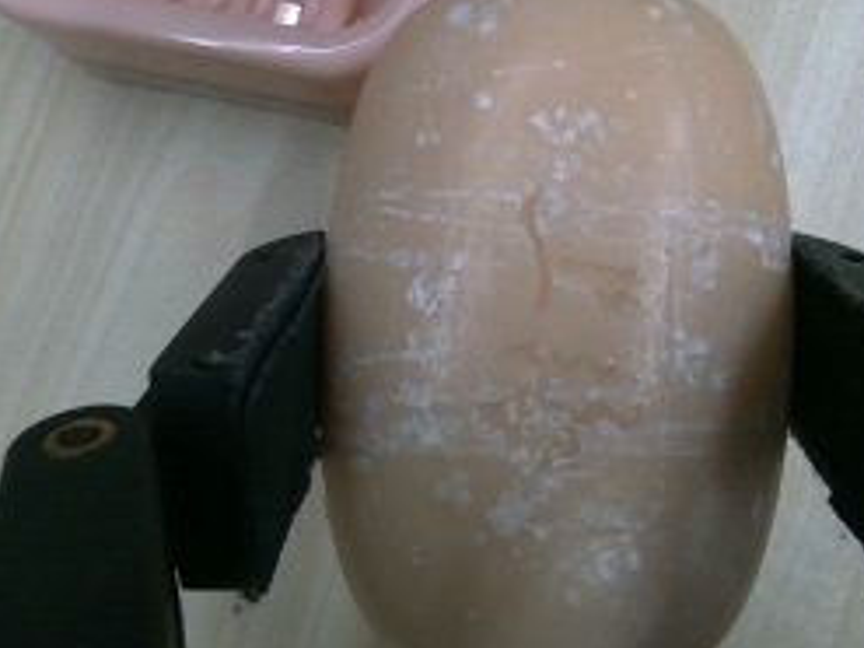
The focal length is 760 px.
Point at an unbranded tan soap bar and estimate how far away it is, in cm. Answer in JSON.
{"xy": [557, 309], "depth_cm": 7.6}
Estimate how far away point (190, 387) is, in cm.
6.5
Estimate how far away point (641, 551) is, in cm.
7.6
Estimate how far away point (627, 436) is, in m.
0.075
